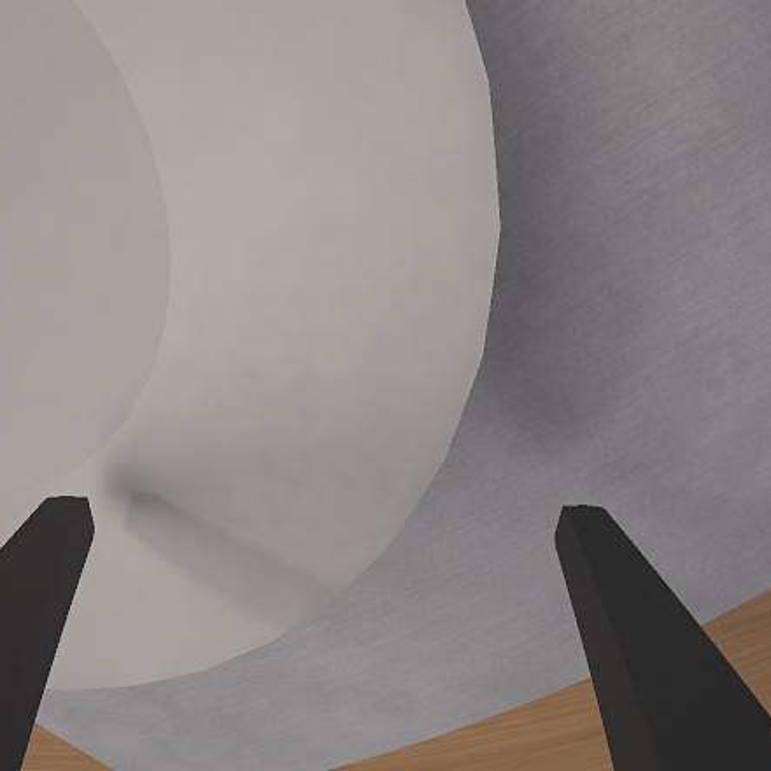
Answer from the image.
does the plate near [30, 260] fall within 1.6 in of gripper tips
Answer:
No
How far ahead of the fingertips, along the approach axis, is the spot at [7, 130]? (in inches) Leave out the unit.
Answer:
0.3
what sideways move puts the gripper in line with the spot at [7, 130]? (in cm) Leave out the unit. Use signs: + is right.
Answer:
-4.2
